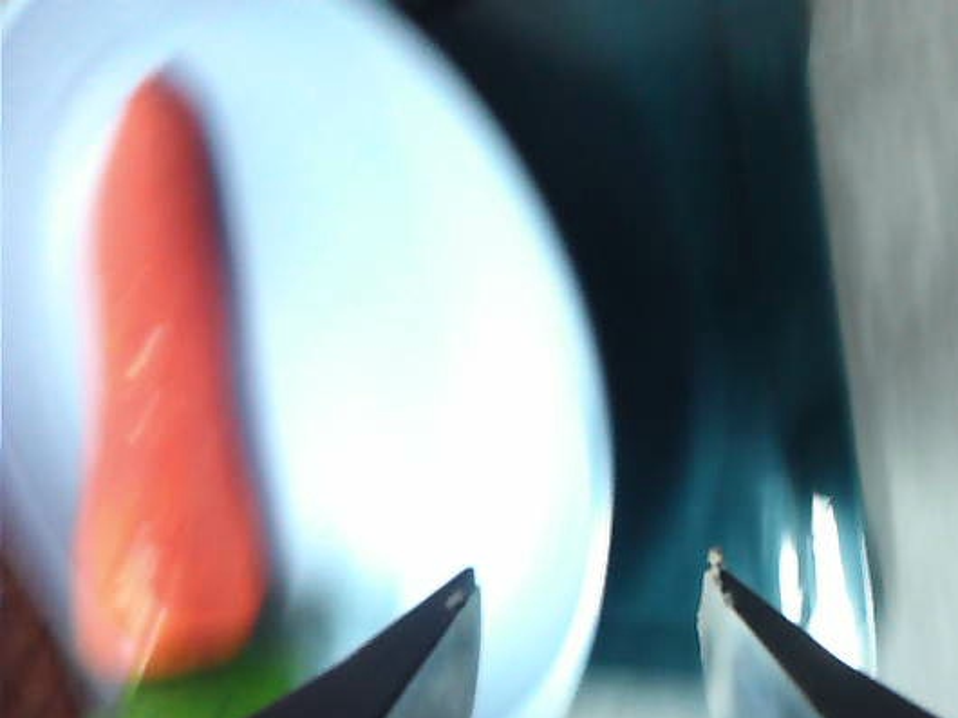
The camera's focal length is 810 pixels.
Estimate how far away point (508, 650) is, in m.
0.19
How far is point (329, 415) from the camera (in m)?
0.20
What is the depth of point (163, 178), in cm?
18.0
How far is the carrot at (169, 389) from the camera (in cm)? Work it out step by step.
True size ≈ 13.4 cm
Edge pixels: (169, 85), (169, 675)
Size in pixels = 675 − 85 = 590 px
Distance from the camera = focal length × true size ÷ size in pixels = 810 × 13.4 ÷ 590 = 18.4 cm
